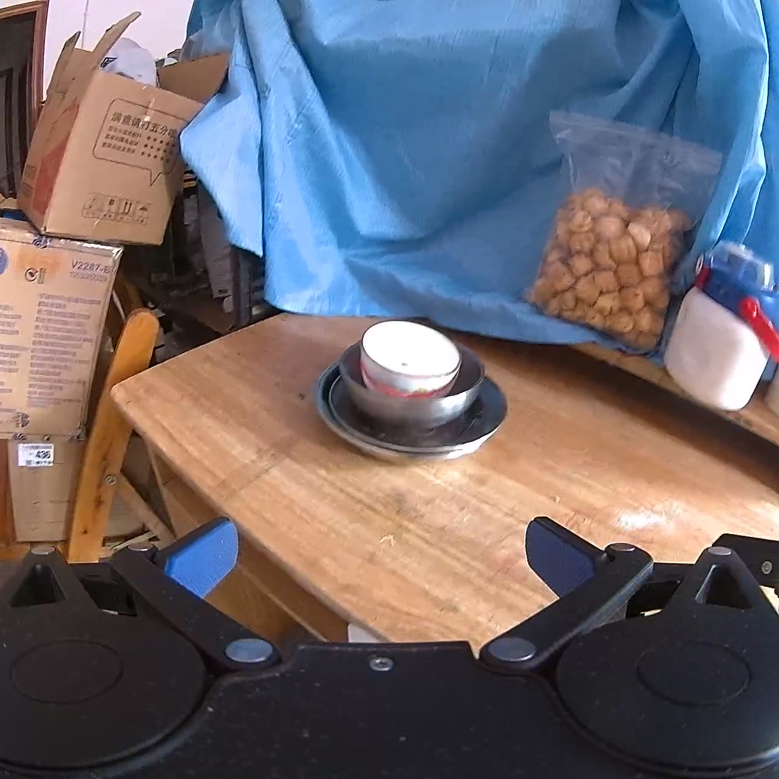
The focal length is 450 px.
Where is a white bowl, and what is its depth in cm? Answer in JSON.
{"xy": [404, 358], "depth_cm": 37.5}
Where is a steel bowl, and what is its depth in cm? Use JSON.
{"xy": [417, 412], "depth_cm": 35.7}
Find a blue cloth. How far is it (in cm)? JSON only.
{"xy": [377, 150], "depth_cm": 51.1}
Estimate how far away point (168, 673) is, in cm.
5.0
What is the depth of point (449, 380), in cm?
37.6
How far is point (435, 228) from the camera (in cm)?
57.0
